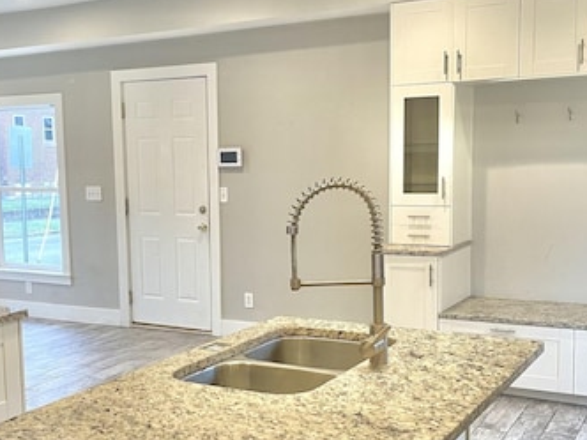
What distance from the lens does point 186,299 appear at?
21.6ft

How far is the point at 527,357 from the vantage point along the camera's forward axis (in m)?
2.31

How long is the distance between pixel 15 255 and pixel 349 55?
373cm

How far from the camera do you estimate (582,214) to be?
17.2 ft

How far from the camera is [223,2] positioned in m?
5.78

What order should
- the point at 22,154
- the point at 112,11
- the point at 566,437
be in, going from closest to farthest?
the point at 566,437 → the point at 112,11 → the point at 22,154

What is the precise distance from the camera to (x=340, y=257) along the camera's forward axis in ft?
19.8

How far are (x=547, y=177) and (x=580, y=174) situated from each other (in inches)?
7.6

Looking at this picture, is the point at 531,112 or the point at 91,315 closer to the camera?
the point at 531,112

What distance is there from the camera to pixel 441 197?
16.9 ft

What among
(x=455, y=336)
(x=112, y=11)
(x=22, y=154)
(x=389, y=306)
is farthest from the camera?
(x=22, y=154)

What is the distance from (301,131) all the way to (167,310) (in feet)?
6.19

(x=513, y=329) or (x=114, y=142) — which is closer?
(x=513, y=329)

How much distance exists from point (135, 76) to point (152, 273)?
1624 millimetres

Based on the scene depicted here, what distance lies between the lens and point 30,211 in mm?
7369

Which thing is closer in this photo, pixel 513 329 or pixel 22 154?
pixel 513 329

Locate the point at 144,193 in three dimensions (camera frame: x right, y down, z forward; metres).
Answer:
(-1.25, -0.22, 6.71)

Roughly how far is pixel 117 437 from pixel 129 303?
5.36 metres

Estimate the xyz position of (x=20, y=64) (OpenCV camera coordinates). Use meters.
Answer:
(-2.45, -1.40, 7.15)

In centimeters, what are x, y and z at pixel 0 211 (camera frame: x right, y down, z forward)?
(-279, -9, 752)

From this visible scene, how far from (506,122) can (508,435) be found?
2055 millimetres

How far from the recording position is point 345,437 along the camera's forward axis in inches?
64.3

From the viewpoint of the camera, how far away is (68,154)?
7.01 metres
